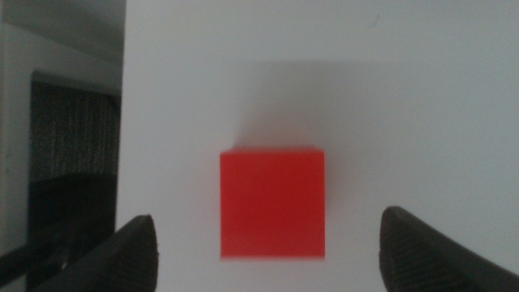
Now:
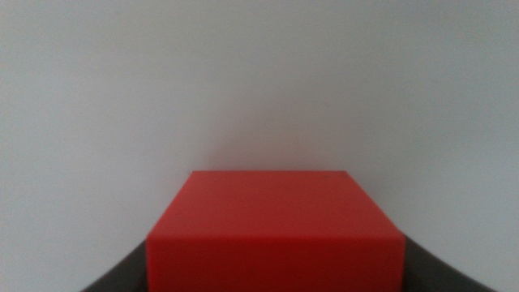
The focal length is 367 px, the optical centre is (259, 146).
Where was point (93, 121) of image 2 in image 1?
[190, 118]
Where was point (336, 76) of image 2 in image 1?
[334, 89]
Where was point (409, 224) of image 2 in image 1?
[383, 181]
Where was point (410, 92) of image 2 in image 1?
[380, 98]
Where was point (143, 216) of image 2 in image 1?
[218, 175]
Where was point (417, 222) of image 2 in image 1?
[388, 180]
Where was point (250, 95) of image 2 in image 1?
[282, 101]
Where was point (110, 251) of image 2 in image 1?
[197, 197]
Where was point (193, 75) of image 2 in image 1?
[249, 90]
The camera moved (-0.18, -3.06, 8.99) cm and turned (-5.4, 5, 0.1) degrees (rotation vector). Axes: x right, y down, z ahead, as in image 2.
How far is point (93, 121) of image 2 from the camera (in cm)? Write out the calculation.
In image 1: (190, 118)
Lens distortion: small
Corrected for the turn = (190, 118) rotated by (5.4, -5, -0.1) degrees = (155, 82)
Disparity in x = 155 - 93 = 62 px
Pixels from centre = 155 - 259 = -104 px
Depth = (focal length × move right - pixels from centre × move ahead) / disparity = (367 × (-0.18) - (-104) × 8.99) / 62 = (-66.06 - (-934.96)) / 62 = 868.9 / 62 = 14.0 cm
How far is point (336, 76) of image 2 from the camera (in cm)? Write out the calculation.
In image 1: (334, 89)
Lens distortion: small
Corrected for the turn = (334, 89) rotated by (5.4, -5, -0.1) degrees = (302, 54)
Disparity in x = 302 - 336 = -34 px
Pixels from centre = 302 - 259 = 43 px
Depth = (focal length × move right - pixels from centre × move ahead) / disparity = (367 × (-0.18) - 43 × 8.99) / (-34) = (-66.06 - 386.57) / (-34) = -452.63 / (-34) = 13.3 cm
